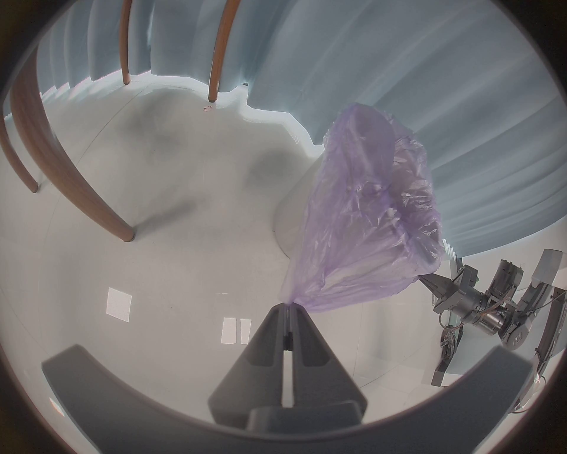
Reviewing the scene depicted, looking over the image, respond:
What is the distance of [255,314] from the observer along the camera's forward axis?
26.1 centimetres

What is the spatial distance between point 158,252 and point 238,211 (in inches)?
6.71

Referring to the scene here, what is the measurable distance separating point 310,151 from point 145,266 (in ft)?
1.711

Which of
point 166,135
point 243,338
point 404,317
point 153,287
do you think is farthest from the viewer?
point 404,317

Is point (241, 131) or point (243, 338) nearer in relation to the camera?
point (243, 338)

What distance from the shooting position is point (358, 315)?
36.5cm

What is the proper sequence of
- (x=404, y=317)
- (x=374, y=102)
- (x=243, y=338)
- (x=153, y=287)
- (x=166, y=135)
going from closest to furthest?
(x=153, y=287) < (x=243, y=338) < (x=166, y=135) < (x=374, y=102) < (x=404, y=317)

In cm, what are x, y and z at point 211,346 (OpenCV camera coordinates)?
(-12.6, 20.7, 21.0)

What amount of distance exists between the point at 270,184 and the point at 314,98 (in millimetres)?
295

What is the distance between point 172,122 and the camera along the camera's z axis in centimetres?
28.2

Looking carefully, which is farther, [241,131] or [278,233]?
[241,131]

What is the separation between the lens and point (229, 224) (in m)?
0.288

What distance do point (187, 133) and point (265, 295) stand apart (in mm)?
409

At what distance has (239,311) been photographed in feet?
0.821

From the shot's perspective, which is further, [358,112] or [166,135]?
[166,135]

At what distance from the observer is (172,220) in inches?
9.50

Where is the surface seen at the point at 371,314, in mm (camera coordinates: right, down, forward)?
(269, 264, 388)

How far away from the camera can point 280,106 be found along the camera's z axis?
1.317 ft

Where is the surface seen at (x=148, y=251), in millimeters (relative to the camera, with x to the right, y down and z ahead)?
(-235, 40, 209)

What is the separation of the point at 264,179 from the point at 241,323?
30.9cm

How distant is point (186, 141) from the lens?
0.289 metres

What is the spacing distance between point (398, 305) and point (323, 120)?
27.28 inches

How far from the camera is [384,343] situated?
38.4cm
